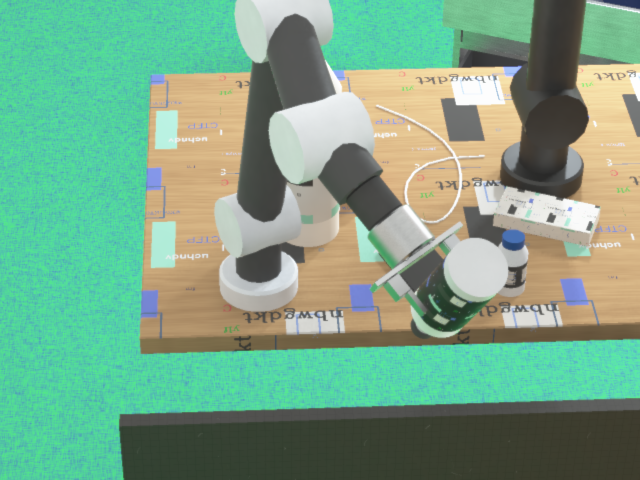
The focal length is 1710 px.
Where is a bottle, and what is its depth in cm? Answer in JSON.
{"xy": [514, 262], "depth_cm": 226.2}
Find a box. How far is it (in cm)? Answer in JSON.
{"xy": [547, 216], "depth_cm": 240.3}
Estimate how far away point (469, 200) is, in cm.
247.2
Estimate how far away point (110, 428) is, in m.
3.318
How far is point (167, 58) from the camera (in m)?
4.409
